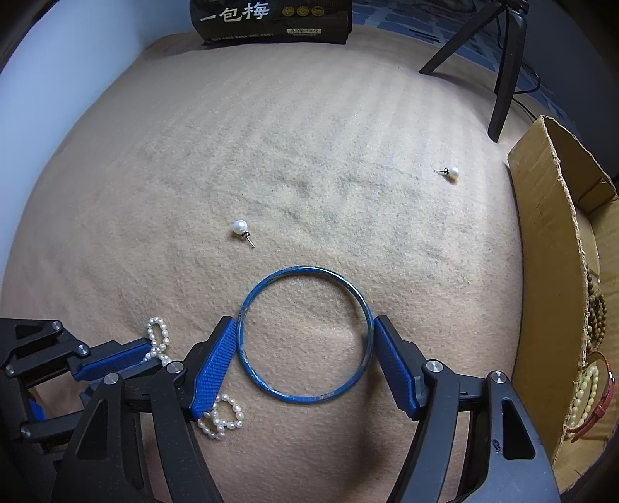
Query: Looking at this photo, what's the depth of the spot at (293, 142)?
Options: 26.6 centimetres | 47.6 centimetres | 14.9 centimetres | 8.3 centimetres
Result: 14.9 centimetres
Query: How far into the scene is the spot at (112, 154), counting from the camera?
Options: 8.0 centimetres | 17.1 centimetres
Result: 17.1 centimetres
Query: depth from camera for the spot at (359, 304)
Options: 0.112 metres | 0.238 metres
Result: 0.112 metres
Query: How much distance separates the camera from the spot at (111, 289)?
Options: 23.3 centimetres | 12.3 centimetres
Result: 12.3 centimetres
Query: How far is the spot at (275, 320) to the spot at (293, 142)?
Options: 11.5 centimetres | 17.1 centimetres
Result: 11.5 centimetres
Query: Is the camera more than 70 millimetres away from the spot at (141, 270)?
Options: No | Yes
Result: Yes
